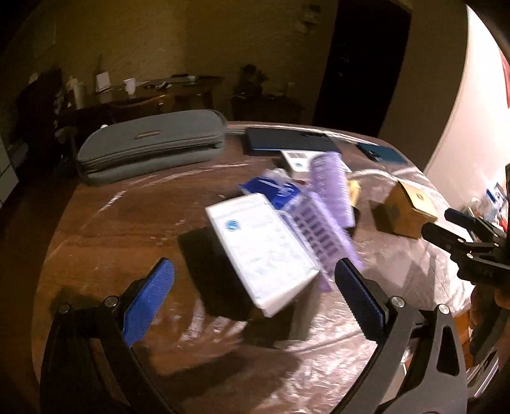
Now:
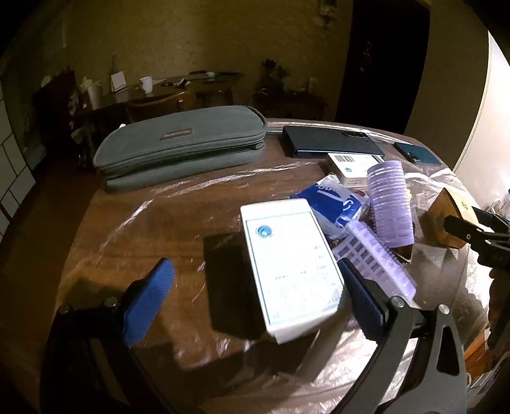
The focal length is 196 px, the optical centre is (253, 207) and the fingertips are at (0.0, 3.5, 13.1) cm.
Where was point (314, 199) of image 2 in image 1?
[257, 187]
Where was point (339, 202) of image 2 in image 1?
[275, 188]
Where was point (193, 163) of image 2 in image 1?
[161, 160]
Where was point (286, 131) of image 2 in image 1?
[247, 132]
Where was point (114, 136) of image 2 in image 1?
[95, 136]
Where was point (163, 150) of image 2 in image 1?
[136, 148]
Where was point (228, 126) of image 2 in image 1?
[192, 128]
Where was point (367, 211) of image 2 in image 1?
[307, 198]
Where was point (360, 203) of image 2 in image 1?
[300, 191]
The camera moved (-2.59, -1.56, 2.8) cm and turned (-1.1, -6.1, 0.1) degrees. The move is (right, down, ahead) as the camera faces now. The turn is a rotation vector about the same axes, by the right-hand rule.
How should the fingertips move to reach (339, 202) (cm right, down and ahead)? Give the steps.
Same point in image 1: (275, 188)
Lens distortion: too large to triangulate
Estimated depth ≈ 13.6 cm
Right of the camera ≈ 6.4 cm
Down from the camera ≈ -0.4 cm
Offset = (right, down, depth) − fingertips = (6.4, -0.4, 13.6) − (0.0, 3.5, 13.1) = (6.4, -3.9, 0.5) cm
Between the fingers? no
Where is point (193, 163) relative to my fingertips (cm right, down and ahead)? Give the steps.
Same point in image 1: (161, 160)
Lens distortion: too large to triangulate
Estimated depth ≈ 20.0 cm
Right of the camera ≈ -6.4 cm
Down from the camera ≈ -4.7 cm
Offset = (right, down, depth) − fingertips = (-6.4, -4.7, 20.0) − (0.0, 3.5, 13.1) = (-6.4, -8.2, 6.9) cm
Between the fingers? no
